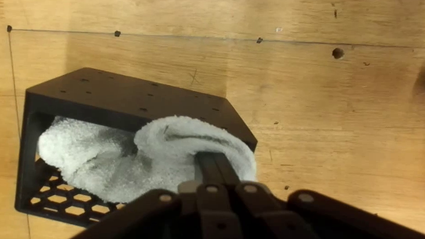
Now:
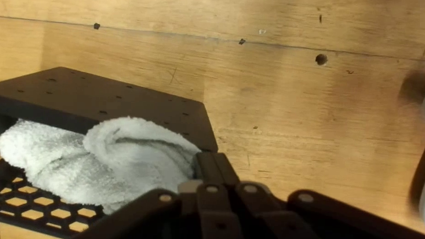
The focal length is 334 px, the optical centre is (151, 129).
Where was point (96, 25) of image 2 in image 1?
[117, 33]
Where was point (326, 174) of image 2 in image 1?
[347, 164]
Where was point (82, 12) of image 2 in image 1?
[102, 21]
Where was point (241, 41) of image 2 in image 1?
[258, 40]
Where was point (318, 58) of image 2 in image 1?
[334, 52]
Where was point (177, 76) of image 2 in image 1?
[197, 77]
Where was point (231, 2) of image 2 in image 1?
[247, 2]
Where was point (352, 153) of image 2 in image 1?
[372, 142]
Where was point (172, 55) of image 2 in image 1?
[192, 58]
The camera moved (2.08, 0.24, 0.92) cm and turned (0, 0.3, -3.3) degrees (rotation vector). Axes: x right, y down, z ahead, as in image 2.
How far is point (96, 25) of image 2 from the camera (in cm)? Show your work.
In image 1: (117, 33)
Lens distortion: small
With the camera's turn undone = (117, 33) rotated by (0, -0.3, 3.3) degrees = (121, 31)
Parallax in x = 121 - 96 = 25 px
Pixels from centre = 121 - 151 = -30 px
Depth = (focal length × move right - pixels from centre × move ahead) / parallax = (334 × 2.08 - (-30) × 0.92) / 25 = (694.72 - (-27.6)) / 25 = 722.32 / 25 = 28.9 cm
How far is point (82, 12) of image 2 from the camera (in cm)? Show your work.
In image 1: (102, 21)
Lens distortion: small
With the camera's turn undone = (102, 21) rotated by (0, -0.3, 3.3) degrees = (107, 18)
Parallax in x = 107 - 82 = 25 px
Pixels from centre = 107 - 151 = -44 px
Depth = (focal length × move right - pixels from centre × move ahead) / parallax = (334 × 2.08 - (-44) × 0.92) / 25 = (694.72 - (-40.48)) / 25 = 735.2 / 25 = 29.4 cm
